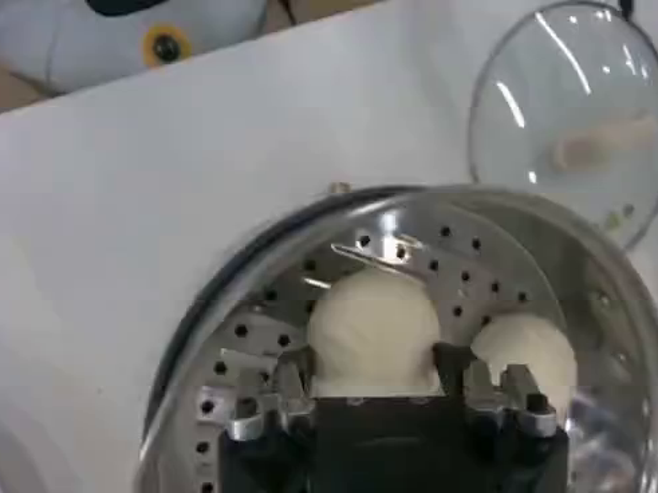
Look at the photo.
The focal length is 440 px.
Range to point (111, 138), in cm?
35.7 cm
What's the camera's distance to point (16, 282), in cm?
34.4 cm
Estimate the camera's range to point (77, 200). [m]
0.352 m
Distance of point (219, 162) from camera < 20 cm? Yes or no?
no
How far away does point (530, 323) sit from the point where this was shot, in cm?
26.7 cm
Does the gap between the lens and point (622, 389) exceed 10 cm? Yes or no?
yes
